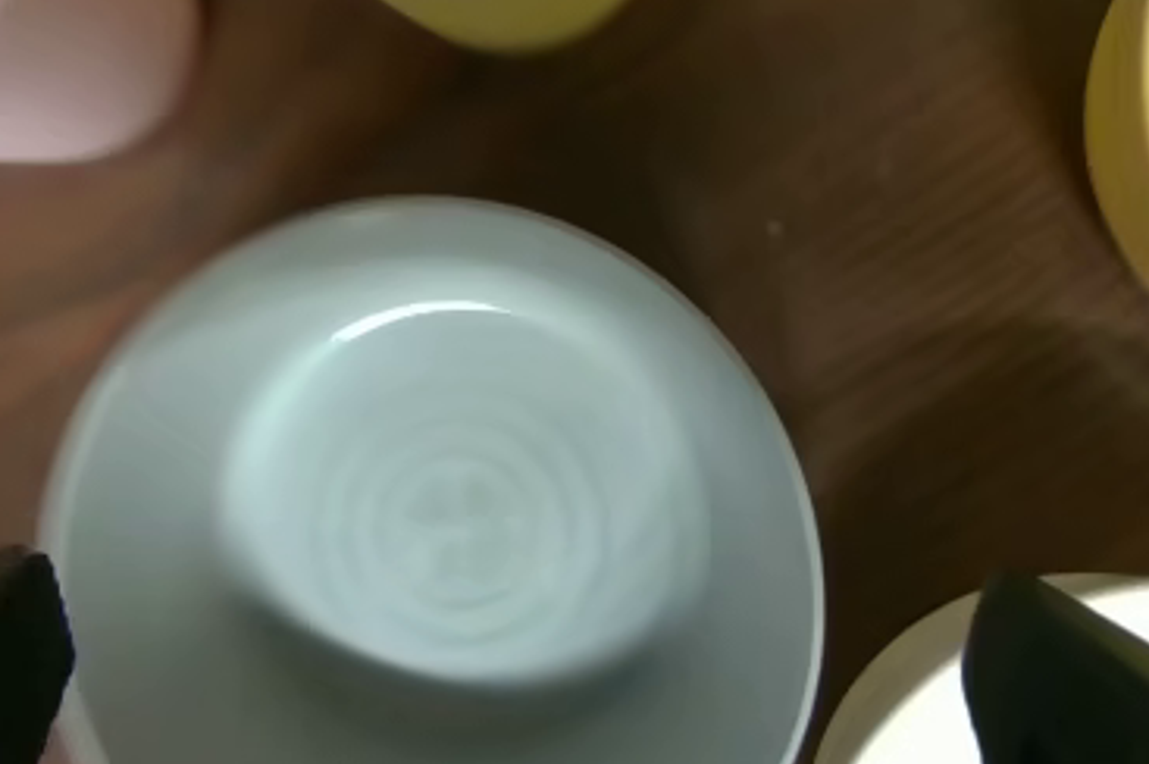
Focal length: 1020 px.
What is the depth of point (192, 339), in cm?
17.0
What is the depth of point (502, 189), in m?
0.202
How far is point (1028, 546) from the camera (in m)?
0.190
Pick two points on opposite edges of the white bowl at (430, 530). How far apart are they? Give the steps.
Physical size ≈ 12.4 cm
Edges: (45, 521), (812, 521)
Size in pixels = 812 - 45 = 767 px
